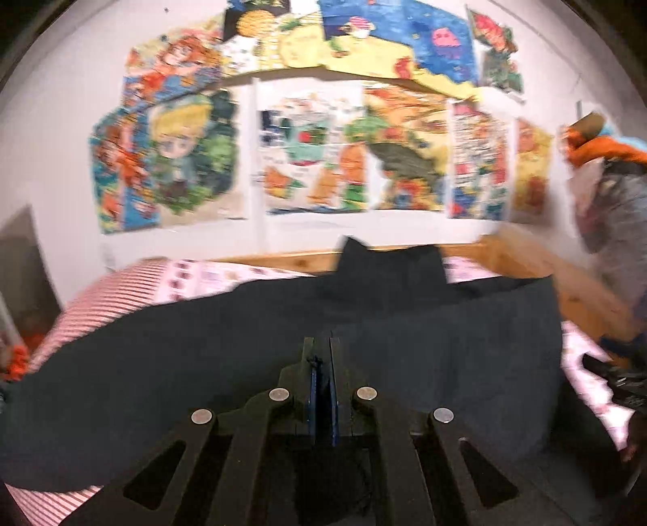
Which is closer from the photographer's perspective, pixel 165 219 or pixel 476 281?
pixel 476 281

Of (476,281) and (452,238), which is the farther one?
(452,238)

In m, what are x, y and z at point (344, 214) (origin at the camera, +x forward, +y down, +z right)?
(0.637, -0.176, 0.065)

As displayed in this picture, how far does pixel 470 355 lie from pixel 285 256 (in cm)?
47.6

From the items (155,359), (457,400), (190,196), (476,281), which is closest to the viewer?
(457,400)

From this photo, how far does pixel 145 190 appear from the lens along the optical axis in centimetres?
52.1

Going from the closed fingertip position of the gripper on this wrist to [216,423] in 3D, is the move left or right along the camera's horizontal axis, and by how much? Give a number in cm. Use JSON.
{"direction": "left", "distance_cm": 3.3}

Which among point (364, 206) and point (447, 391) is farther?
point (364, 206)

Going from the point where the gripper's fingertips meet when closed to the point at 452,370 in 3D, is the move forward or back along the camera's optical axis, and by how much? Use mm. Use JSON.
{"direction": "forward", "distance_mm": 79}

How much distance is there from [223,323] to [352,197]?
18.28 inches

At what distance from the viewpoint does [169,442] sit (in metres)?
0.05

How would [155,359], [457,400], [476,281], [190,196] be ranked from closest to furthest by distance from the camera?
[457,400] < [155,359] < [476,281] < [190,196]

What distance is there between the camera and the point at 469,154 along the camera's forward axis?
58.2 centimetres

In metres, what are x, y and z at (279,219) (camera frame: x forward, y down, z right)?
(0.622, -0.160, -0.102)

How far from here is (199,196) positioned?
22.06 inches

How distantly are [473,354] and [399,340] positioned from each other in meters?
0.09

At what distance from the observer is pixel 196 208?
0.57 metres

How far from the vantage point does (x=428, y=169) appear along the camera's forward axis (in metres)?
0.60

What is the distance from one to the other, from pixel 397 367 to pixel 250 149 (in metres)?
0.56

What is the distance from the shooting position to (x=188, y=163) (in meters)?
0.51

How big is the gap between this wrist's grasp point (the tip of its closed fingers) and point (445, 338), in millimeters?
170

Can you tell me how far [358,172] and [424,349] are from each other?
0.50m

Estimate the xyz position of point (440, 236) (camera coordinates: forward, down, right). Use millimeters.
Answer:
(698, -140, 373)

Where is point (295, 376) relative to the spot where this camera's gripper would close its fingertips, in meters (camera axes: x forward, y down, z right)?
(-0.033, 0.004, -0.010)

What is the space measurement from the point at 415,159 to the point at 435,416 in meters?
0.67

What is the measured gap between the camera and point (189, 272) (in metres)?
0.36

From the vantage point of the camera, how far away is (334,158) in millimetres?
565
